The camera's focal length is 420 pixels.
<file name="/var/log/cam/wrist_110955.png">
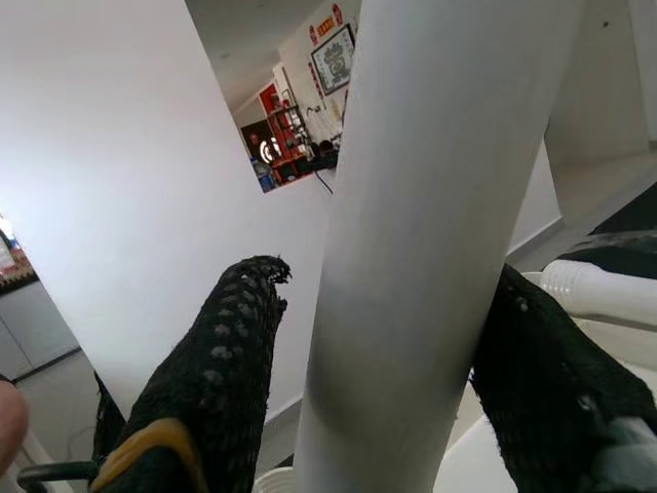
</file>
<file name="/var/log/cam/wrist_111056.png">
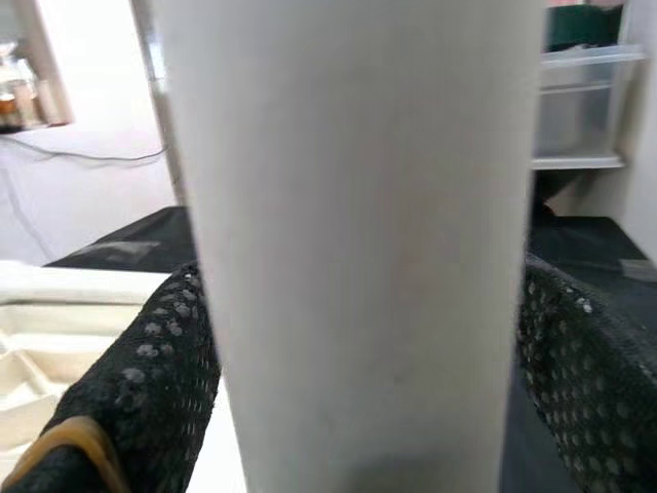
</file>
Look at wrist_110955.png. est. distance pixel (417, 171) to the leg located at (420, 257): 1.4 cm.
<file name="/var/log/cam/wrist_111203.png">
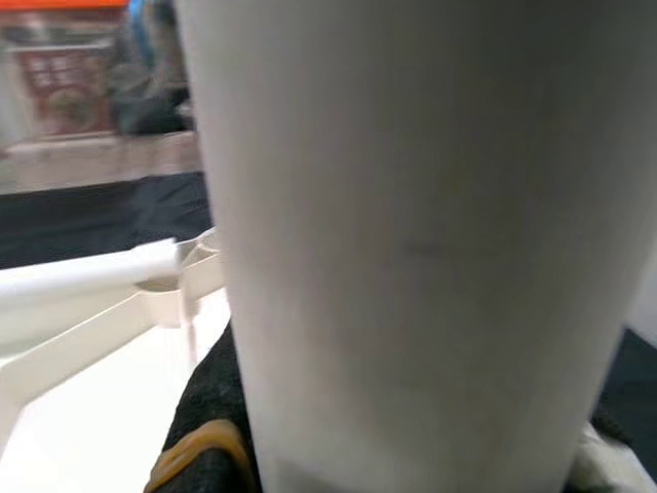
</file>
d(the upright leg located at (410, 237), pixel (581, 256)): 1.9 cm.
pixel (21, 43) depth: 82.7 cm.
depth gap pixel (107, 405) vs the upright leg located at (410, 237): 19.6 cm.
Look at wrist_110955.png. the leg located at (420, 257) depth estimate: 6.7 cm.
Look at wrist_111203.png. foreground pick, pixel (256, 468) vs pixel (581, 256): Pixel (581, 256).
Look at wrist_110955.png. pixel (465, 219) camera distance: 6.5 cm.
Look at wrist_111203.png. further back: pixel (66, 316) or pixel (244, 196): Pixel (66, 316).
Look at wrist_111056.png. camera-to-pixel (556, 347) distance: 6.9 cm.
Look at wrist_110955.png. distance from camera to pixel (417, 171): 6.4 cm.
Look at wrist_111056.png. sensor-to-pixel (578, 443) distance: 6.4 cm.
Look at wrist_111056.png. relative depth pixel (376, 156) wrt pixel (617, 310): -4.0 cm.
